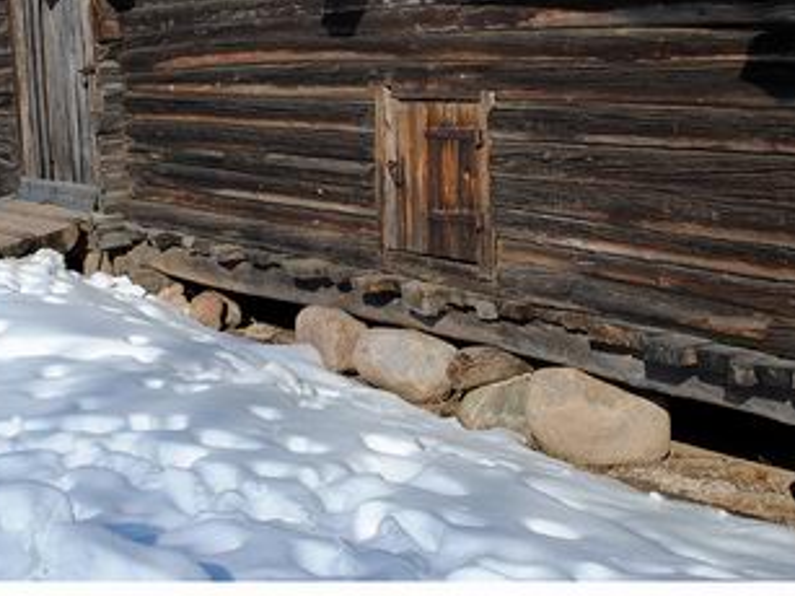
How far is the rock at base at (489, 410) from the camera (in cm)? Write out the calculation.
Endpoints: (456, 406), (525, 406)
True size ≈ 31.3 cm
Size in the image = 525 − 456 = 69 px
Focal length ≈ 1200 px
Depth = focal length × true size / size in the image = 1200 × 31.3 / 69 = 544.3 cm
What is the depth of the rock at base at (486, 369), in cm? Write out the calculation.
Endpoints: (453, 388), (531, 365)
True size ≈ 38.6 cm
Size in the image = √((531 − 453)² + (388 − 365)²) = 81 px
Depth = focal length × true size / size in the image = 1200 × 38.6 / 81 = 571.9 cm
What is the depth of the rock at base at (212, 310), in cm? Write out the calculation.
Endpoints: (191, 299), (241, 322)
True size ≈ 34.8 cm
Size in the image = √((241 − 191)² + (322 − 299)²) = 55 px
Depth = focal length × true size / size in the image = 1200 × 34.8 / 55 = 759.3 cm
